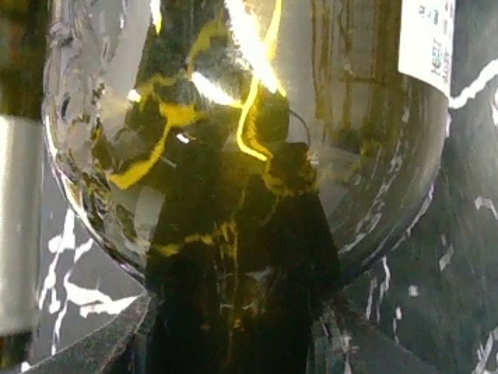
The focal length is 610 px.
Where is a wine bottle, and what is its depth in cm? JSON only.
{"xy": [246, 72], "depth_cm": 9.2}
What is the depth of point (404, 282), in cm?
16.9
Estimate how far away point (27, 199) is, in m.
0.165
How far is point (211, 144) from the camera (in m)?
0.094
